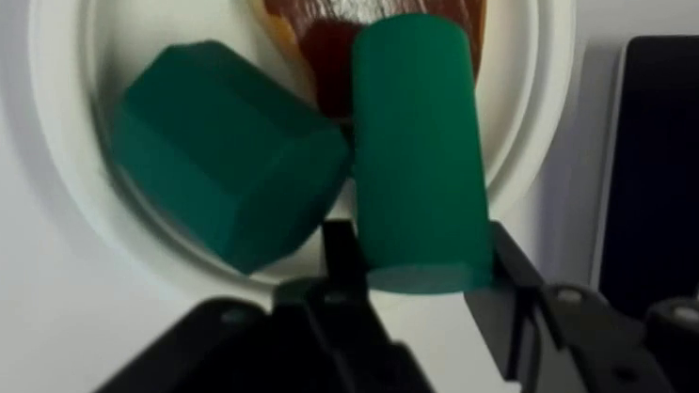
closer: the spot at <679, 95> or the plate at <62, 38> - the plate at <62, 38>
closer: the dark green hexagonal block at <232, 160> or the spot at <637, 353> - the spot at <637, 353>
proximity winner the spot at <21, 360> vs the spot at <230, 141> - the spot at <230, 141>
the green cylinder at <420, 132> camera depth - 153 mm
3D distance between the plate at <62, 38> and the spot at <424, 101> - 85 mm
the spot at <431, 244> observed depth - 146 mm
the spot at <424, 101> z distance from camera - 156 mm
